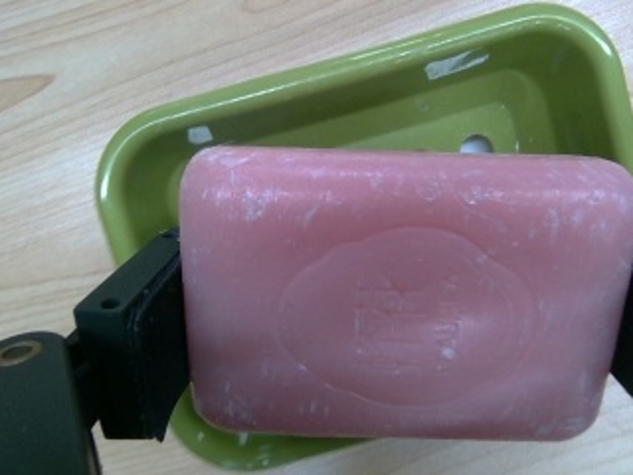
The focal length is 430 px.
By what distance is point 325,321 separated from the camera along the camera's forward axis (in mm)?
73

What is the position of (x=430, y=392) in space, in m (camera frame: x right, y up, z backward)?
(0.020, -0.027, -0.074)

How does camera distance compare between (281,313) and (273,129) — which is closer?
(281,313)

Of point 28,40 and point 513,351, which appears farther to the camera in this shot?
point 28,40

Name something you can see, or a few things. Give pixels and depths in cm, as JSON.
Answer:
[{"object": "pink soap bar", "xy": [410, 307], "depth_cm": 7.1}, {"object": "green soap dish", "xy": [129, 165], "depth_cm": 10.6}]

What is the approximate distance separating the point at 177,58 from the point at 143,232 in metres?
0.062

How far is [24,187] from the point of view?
14.4 centimetres

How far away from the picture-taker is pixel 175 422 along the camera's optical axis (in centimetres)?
10.5

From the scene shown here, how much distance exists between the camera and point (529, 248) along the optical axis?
6.6 centimetres

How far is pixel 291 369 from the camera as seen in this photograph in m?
0.076

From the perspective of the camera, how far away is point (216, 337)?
0.077 metres

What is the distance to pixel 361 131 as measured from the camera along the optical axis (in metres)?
0.124

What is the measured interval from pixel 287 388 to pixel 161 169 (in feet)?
0.228

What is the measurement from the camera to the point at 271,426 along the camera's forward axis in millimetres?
80

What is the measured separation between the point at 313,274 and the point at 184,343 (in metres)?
0.031

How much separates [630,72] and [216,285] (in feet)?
0.469

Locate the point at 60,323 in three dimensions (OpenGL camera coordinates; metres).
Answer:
(-0.084, -0.028, -0.146)

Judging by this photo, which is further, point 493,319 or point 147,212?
point 147,212
